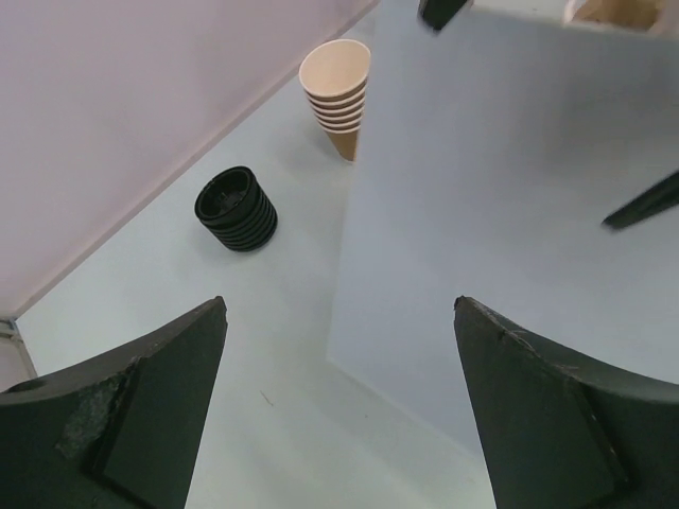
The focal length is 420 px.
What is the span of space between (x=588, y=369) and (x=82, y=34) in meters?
0.630

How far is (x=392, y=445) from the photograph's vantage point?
443 millimetres

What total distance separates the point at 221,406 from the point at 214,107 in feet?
1.536

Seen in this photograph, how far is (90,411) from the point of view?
0.070 meters

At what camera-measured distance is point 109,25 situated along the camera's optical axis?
514 mm

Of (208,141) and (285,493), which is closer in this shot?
(285,493)

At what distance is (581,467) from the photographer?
71 millimetres

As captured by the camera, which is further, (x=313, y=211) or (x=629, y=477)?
(x=313, y=211)

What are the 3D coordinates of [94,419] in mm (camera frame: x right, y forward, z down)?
(-43, 71, 28)

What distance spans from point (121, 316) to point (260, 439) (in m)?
0.285

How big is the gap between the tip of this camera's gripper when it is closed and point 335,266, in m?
0.395

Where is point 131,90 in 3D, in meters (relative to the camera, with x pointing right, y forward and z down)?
(-0.298, 0.577, -0.235)

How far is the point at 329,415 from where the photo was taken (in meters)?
0.471

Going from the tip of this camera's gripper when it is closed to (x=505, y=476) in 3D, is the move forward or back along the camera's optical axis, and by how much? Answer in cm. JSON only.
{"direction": "back", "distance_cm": 4.5}

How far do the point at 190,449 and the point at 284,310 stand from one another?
1.391 feet

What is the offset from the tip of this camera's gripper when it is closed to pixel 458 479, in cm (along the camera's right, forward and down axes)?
(11.8, 26.5, 20.6)

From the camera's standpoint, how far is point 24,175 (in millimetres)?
553

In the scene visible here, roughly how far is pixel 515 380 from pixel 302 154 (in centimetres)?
58.1

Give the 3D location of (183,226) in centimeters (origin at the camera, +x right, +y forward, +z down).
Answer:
(-24.8, 63.9, -4.9)

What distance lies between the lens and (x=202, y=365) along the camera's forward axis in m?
0.124

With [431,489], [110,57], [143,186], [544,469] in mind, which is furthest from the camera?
[143,186]

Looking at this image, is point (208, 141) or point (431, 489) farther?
point (208, 141)

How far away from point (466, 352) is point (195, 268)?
0.529 meters

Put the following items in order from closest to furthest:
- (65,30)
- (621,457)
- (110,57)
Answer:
(621,457), (65,30), (110,57)

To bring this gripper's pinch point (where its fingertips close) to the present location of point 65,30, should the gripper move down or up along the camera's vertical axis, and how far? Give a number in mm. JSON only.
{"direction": "up", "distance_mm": 288}

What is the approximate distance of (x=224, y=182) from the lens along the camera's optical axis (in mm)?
550

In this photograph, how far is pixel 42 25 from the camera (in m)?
0.472
